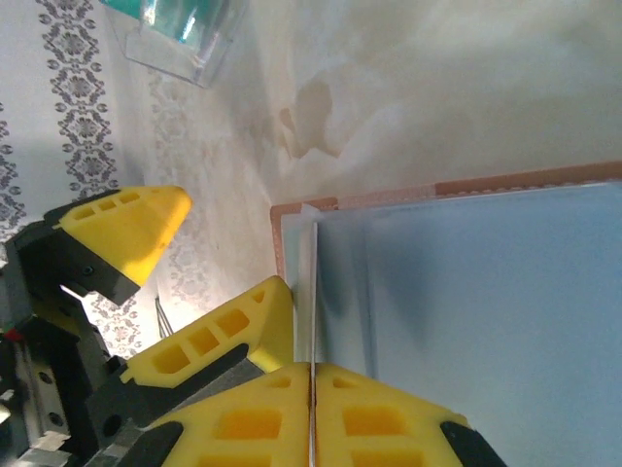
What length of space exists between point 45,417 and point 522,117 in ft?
0.525

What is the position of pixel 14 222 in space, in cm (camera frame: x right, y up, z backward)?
(-45.0, 2.3, -57.3)

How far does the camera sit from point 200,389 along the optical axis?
11.3cm

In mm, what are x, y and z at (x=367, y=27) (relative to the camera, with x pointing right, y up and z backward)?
(16, 59, -106)

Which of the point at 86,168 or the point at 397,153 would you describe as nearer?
the point at 397,153

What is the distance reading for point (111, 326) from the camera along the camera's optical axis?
674mm

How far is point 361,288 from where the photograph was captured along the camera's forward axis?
118 millimetres

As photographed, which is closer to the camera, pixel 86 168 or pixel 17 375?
pixel 17 375

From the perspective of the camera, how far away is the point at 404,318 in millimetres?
103

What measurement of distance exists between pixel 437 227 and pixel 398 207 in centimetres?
1.4

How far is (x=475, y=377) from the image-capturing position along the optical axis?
8.5 cm

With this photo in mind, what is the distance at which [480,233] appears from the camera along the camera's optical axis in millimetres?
80

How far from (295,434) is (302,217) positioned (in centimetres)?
9.5

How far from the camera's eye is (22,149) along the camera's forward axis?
56.0 centimetres

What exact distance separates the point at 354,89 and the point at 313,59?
27mm

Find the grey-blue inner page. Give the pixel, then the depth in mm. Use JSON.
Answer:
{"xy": [466, 321], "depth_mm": 85}

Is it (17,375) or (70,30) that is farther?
(70,30)

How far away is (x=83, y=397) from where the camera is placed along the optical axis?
0.145 metres
